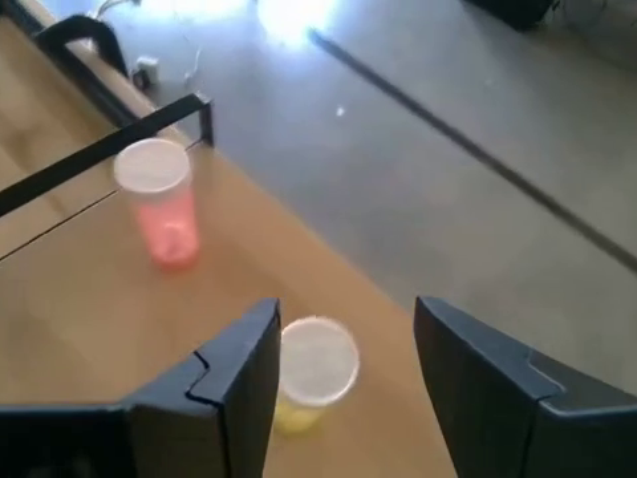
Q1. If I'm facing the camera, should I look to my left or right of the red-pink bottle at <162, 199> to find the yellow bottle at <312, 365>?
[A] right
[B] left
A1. [B] left

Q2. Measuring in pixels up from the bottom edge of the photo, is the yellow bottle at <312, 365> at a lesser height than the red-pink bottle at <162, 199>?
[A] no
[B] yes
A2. [B] yes

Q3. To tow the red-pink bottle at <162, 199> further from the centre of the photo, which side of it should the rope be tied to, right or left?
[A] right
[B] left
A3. [B] left

